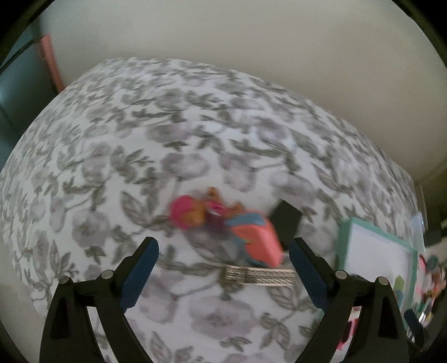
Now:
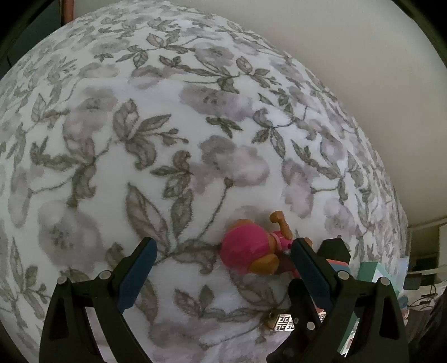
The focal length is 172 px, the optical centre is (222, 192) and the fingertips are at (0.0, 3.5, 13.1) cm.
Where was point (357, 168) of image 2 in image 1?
[308, 141]
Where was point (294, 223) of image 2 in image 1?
[236, 196]
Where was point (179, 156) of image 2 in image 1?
[148, 171]
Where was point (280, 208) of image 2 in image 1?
[214, 186]
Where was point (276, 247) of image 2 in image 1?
[204, 209]
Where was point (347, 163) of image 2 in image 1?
[294, 140]
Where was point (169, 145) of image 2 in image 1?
[143, 166]
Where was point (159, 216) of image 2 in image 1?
[139, 205]
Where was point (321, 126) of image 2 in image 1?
[261, 119]
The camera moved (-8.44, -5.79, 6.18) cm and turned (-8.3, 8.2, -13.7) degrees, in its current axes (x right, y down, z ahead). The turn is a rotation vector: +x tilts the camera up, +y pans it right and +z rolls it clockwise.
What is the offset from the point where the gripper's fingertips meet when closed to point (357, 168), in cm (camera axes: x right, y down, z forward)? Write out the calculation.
Same point in image 1: (308, 141)
Lens distortion: too large to triangulate
Estimated depth ≈ 20.8 cm
Right of the camera ≈ 21.2 cm
Down from the camera ≈ -3.7 cm
Offset = (right, down, depth) − fingertips = (21.2, -3.7, 20.8) − (0.0, 3.5, 13.1) = (21.2, -7.2, 7.7) cm
Is that point where the fingertips would close? no
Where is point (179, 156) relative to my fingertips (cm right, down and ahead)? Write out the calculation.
Same point in image 1: (148, 171)
Lens distortion: too large to triangulate
Estimated depth ≈ 13.9 cm
Right of the camera ≈ -3.7 cm
Down from the camera ≈ -3.0 cm
Offset = (right, down, depth) − fingertips = (-3.7, -3.0, 13.9) − (0.0, 3.5, 13.1) = (-3.7, -6.5, 0.8) cm
Is that point where the fingertips would close? no
